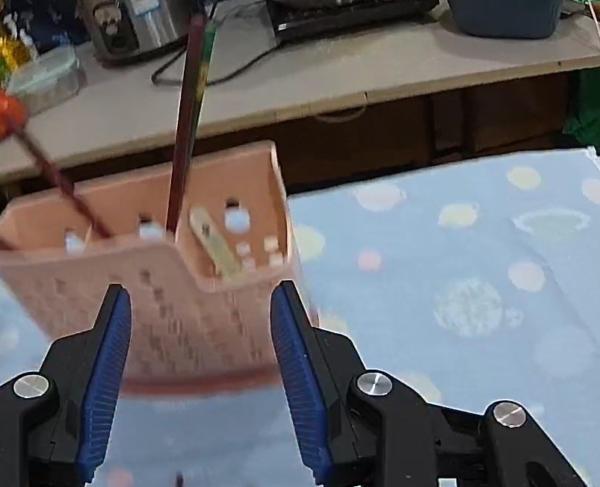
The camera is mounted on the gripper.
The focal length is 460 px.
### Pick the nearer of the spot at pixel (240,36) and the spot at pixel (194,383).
the spot at pixel (194,383)

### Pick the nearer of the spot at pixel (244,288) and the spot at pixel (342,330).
the spot at pixel (244,288)

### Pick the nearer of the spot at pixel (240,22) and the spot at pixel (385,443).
the spot at pixel (385,443)

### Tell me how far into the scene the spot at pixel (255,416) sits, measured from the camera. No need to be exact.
29 centimeters

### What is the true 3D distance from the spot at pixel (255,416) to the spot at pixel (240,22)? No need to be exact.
80 centimeters

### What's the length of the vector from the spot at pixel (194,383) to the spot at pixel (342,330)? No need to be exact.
11 centimeters

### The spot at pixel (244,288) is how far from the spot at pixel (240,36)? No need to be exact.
68 centimeters

